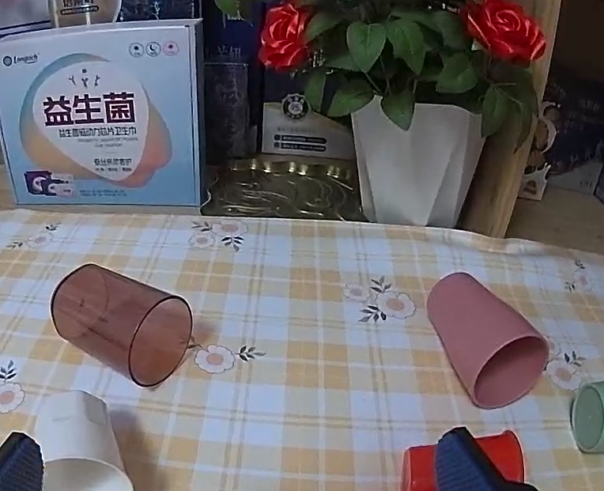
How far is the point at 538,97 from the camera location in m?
0.447

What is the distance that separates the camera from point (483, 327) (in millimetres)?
340

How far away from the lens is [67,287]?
33.1 cm

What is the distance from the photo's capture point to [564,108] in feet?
2.386

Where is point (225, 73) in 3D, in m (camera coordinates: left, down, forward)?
(0.102, -0.245, 0.655)

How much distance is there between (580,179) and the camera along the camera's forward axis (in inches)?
31.59

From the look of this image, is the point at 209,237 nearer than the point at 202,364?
No

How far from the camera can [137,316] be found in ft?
1.000

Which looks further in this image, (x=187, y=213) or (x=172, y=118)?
(x=187, y=213)

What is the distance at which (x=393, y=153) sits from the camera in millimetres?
511

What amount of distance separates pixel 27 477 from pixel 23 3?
2.953 ft

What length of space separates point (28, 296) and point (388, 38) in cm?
39.1

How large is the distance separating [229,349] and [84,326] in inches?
4.62

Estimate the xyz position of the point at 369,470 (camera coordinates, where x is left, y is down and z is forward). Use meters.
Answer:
(-0.048, 0.147, 0.295)

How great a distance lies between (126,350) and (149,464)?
3.03 inches

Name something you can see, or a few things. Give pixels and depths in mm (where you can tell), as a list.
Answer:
- white cup [81, 461]: 215 mm
- pink cup [485, 346]: 326 mm
- brown clear cup [121, 322]
- boxed product [97, 125]: 548 mm
- red cup [425, 485]

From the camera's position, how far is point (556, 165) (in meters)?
0.788

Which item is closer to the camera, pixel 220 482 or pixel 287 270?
pixel 220 482
